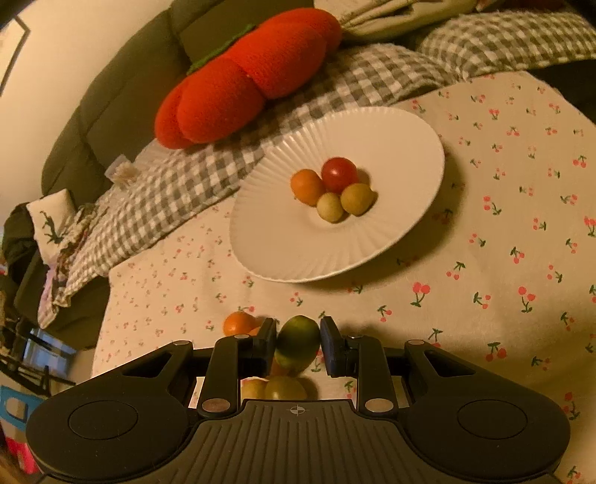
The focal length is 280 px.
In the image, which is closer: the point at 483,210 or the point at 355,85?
the point at 483,210

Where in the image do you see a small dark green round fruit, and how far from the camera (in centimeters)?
(298, 344), 12.4 centimeters

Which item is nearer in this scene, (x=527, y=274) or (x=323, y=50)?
(x=527, y=274)

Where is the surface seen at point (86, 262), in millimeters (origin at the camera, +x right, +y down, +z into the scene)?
(-546, 11, 561)

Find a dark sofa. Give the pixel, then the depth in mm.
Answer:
[93,123], 800 mm

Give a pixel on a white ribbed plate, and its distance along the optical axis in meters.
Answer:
(391,142), 0.239 meters

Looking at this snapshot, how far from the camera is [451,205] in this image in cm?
19.8

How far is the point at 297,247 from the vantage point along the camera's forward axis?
0.794 ft

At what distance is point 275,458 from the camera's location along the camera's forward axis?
0.042m

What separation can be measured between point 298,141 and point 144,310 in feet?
1.050

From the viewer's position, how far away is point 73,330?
89.2cm

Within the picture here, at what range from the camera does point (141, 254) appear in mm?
462

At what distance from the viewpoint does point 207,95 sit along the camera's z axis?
0.998ft

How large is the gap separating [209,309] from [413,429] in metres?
0.265

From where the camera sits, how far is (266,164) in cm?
31.0

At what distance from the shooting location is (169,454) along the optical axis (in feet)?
0.127

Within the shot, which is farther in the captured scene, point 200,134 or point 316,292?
point 200,134

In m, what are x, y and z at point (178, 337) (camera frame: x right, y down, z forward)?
(-0.140, 0.093, 0.291)

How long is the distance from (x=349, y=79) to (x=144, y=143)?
82.5 centimetres

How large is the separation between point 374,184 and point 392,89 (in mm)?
142
